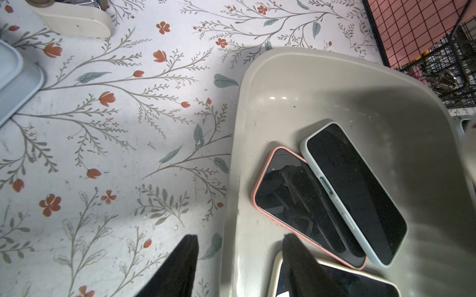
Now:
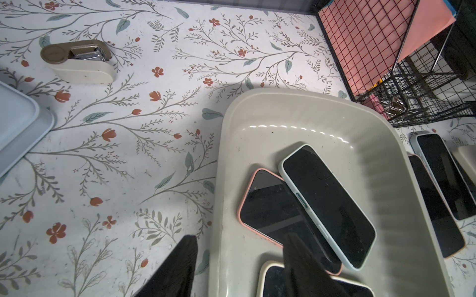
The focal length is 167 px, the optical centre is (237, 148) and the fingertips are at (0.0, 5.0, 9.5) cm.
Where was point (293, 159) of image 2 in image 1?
[318, 139]
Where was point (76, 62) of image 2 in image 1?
[65, 6]
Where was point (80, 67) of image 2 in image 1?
[71, 14]
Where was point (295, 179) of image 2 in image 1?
[320, 161]
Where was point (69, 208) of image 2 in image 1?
[64, 179]
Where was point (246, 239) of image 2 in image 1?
[260, 225]
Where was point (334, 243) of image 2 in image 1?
[360, 235]
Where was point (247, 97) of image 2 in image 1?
[271, 57]
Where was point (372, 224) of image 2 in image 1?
[403, 217]
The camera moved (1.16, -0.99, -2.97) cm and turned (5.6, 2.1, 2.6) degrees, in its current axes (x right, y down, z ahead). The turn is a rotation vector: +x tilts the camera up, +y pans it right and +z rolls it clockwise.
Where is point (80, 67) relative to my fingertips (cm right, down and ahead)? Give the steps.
In image 1: (71, 14)
Lens distortion: small
With the camera's turn undone = (71, 14) rotated by (-5.6, -2.1, -2.6) degrees = (65, 42)
Shift in y = 42 - 67 = -25 px
Pixels from centre = 42 - 148 = -106 px
Depth = (focal length * move down - pixels from centre * move ahead) / shift = (167 * (-0.99) - (-106) * (-2.97)) / (-25) = (-165.33 - 314.82) / (-25) = -480.15 / (-25) = 19.2 cm
Right of the camera: about -18.1 cm
Down from the camera: about -8.7 cm
Offset = (right, down, depth) - fingertips = (-18.1, -8.7, 19.2) - (0.0, 5.0, 9.5) = (-18.1, -13.7, 9.7) cm
Between the fingers? no
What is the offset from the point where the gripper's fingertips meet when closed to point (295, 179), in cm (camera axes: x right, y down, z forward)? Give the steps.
In image 1: (320, 161)
Lens distortion: small
With the camera's turn undone = (320, 161) rotated by (-5.6, -2.1, -2.6) degrees = (314, 174)
Shift in x = 314 - 295 = 19 px
Pixels from centre = 314 - 237 = 77 px
Depth = (focal length * move right - pixels from centre * move ahead) / shift = (167 * 1.16 - 77 * (-2.97)) / 19 = (193.72 - (-228.69)) / 19 = 422.41 / 19 = 22.2 cm
Right of the camera: about 7.7 cm
Down from the camera: about 3.9 cm
Offset = (right, down, depth) - fingertips = (7.7, 3.9, 22.2) - (0.0, 5.0, 9.5) = (7.7, -1.1, 12.7) cm
Between the fingers? no
